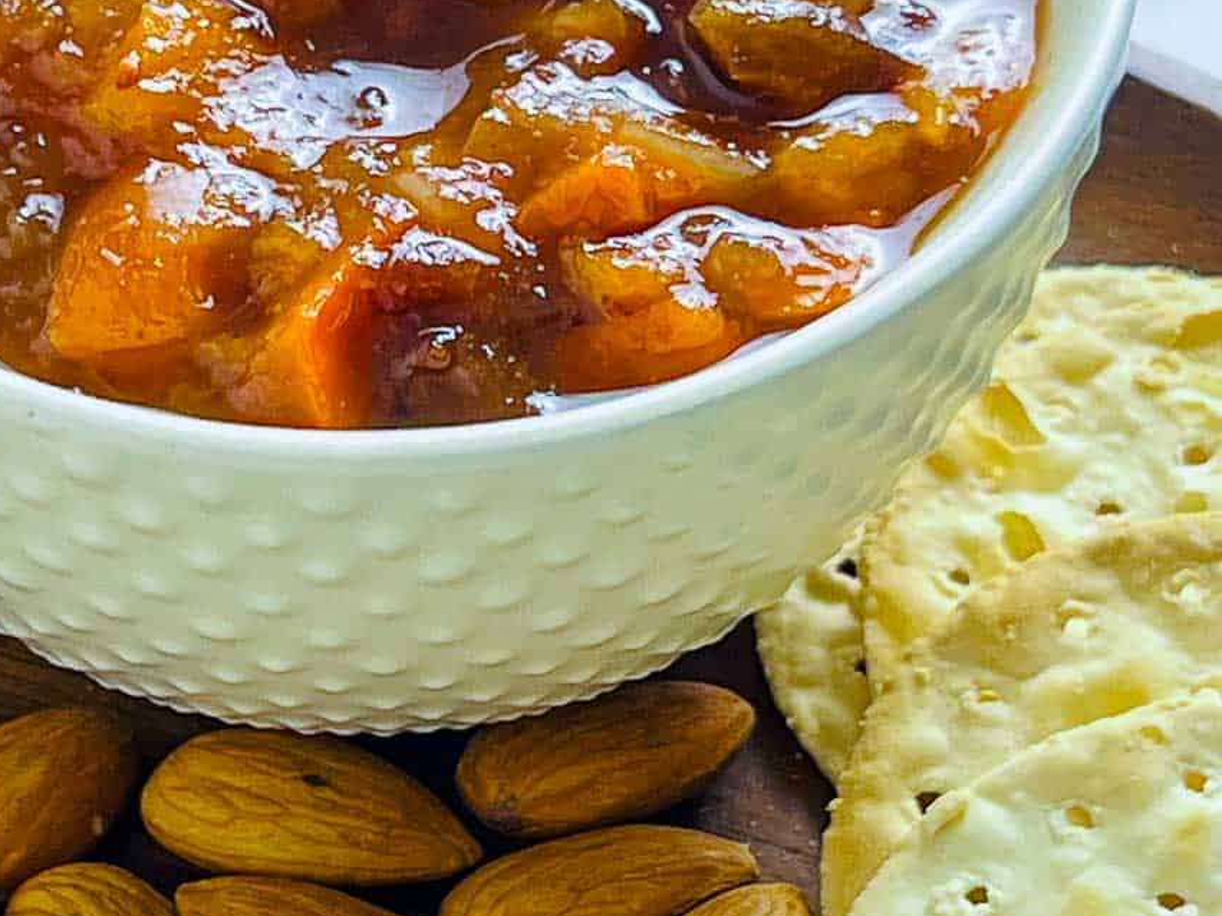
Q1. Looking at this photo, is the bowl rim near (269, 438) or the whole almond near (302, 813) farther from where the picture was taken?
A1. The whole almond is farther.

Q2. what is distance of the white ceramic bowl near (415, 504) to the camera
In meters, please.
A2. Maybe 0.254 meters.

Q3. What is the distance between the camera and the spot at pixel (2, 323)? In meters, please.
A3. Depth: 0.268 meters.

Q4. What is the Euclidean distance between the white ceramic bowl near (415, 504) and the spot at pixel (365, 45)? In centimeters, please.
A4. approx 4.1 centimeters

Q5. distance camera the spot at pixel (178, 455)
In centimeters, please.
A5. Close to 25.2 centimeters.

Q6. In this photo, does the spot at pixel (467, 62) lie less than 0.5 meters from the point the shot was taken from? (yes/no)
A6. yes

